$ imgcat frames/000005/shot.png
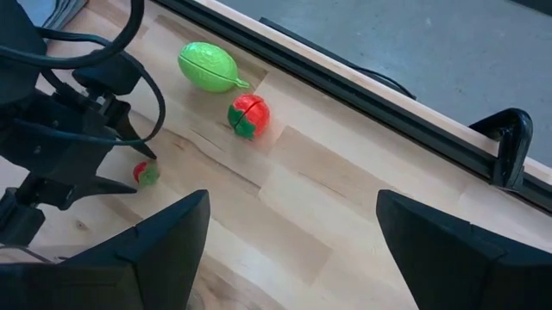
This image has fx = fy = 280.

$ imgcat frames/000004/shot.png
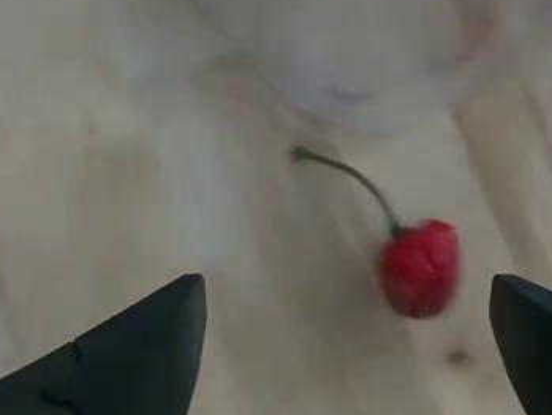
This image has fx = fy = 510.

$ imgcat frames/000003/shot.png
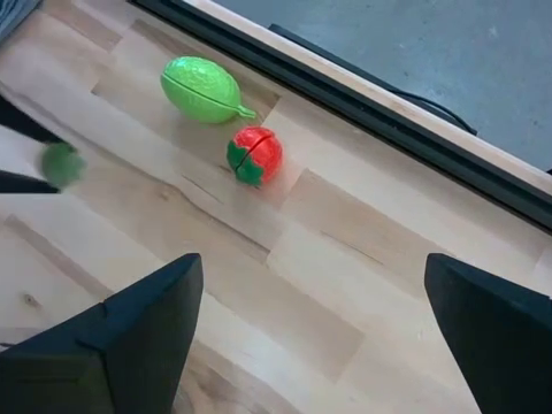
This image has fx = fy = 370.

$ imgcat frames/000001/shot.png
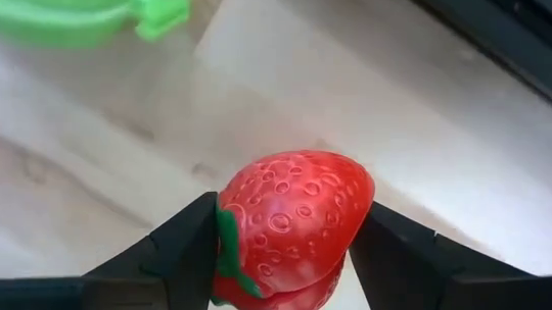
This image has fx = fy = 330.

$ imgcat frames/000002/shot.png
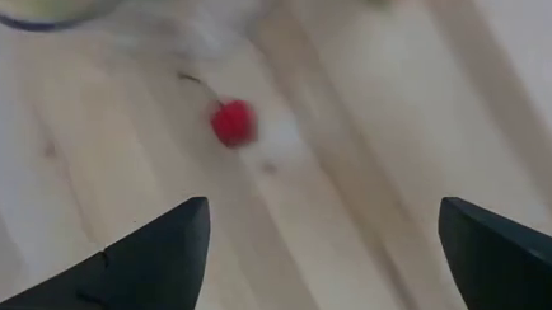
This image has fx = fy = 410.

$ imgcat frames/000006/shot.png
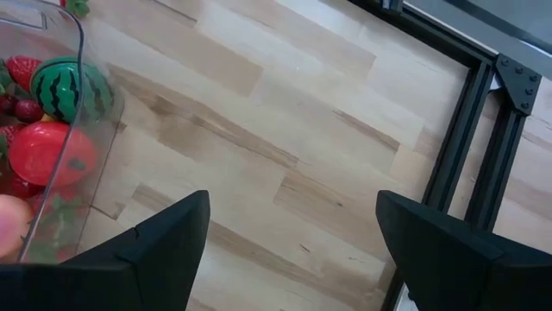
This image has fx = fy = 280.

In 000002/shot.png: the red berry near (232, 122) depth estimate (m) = 0.19
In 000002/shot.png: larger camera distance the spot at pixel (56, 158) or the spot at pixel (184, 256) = spot at pixel (56, 158)
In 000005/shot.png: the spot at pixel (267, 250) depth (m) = 0.29
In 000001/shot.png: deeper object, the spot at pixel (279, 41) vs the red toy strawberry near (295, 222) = spot at pixel (279, 41)
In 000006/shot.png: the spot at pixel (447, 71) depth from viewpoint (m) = 0.36
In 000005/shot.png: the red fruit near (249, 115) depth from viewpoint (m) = 0.28
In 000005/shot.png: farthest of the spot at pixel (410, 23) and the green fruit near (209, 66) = spot at pixel (410, 23)
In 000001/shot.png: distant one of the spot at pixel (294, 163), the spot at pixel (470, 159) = spot at pixel (470, 159)
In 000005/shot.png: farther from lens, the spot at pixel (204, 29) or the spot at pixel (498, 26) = spot at pixel (498, 26)
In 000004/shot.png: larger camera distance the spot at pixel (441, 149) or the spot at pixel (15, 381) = spot at pixel (441, 149)
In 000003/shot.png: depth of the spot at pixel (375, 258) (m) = 0.29
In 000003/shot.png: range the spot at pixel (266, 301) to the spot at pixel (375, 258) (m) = 0.09
